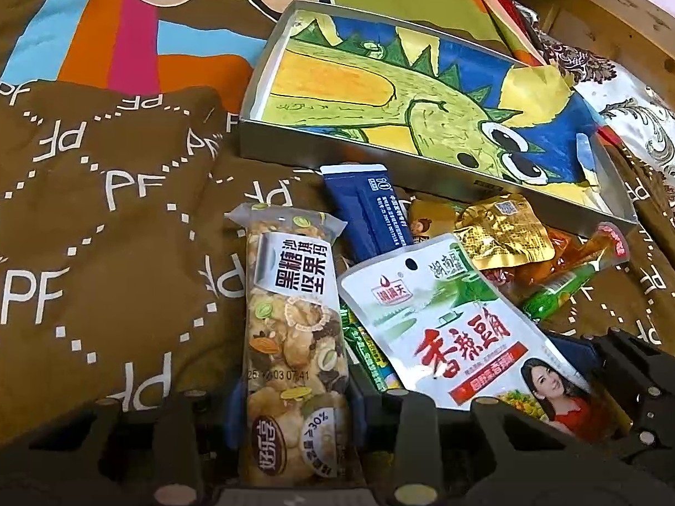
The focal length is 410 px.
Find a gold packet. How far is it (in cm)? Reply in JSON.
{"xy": [502, 231], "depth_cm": 24.4}
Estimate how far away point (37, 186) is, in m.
0.189
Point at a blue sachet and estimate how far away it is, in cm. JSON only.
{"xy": [368, 214], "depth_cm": 23.6}
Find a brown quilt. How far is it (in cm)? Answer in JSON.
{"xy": [16, 247], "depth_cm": 16.5}
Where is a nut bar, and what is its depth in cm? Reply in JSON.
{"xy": [291, 353], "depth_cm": 13.1}
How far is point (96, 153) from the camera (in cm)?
20.1
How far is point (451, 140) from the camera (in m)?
0.331
